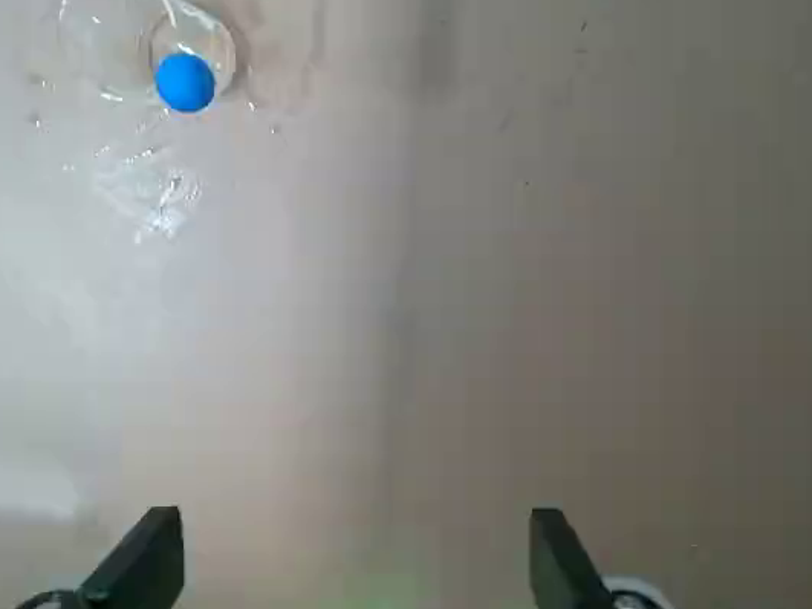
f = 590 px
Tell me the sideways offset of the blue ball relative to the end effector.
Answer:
4.5 inches left
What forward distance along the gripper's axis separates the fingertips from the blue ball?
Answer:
8.4 inches
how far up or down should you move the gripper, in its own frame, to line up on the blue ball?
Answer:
6.4 inches up
